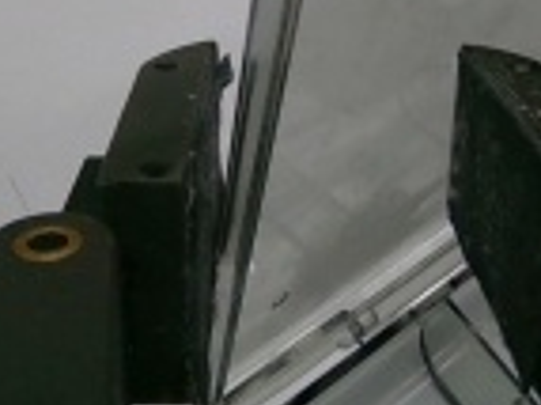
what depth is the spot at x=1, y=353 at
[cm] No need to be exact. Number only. 6
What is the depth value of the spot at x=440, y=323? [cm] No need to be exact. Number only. 20
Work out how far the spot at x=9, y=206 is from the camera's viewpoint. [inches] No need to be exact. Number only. 7
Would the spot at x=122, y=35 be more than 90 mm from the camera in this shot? yes
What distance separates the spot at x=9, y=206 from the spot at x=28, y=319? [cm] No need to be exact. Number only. 13
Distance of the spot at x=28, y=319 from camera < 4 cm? no
